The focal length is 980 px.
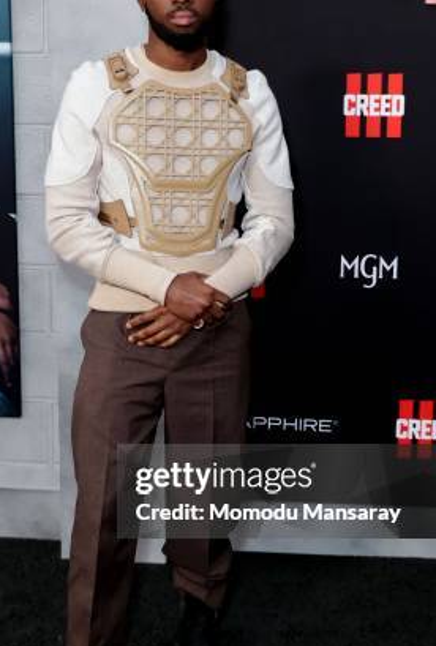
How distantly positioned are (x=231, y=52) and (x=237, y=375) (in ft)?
3.47

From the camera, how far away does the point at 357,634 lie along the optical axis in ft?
8.08

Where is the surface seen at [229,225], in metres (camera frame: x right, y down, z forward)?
(0.02, -0.21, 2.06)

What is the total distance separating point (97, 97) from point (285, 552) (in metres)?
1.56

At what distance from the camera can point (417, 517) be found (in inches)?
114

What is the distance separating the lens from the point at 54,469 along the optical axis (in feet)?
9.69

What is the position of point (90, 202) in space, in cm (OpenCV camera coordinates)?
(-25, -24, 194)

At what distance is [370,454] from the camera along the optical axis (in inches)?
112

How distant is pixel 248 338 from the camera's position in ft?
6.91

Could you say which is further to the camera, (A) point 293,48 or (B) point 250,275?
(A) point 293,48

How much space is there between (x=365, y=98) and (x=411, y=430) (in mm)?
943

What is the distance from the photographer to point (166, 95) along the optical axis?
1946mm

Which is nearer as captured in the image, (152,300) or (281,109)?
(152,300)

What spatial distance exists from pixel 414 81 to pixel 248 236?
0.91m

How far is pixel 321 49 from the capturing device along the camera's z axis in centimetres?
266

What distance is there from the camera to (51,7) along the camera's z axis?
2.62 metres

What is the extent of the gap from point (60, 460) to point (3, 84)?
108 centimetres

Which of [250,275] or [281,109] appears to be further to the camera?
[281,109]

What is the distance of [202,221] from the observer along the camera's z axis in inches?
77.9

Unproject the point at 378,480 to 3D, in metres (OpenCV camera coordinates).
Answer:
(0.47, 0.46, 2.88)

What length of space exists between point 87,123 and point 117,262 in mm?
278
